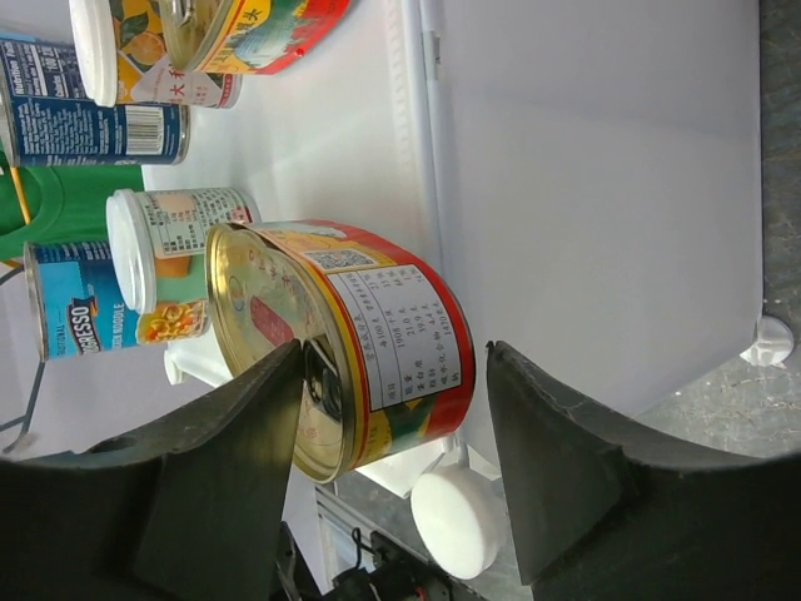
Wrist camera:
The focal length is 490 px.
How far away from the viewer does the tin @ (x=379, y=324) sit? Write numbers in words.
Answer:
thirteen centimetres
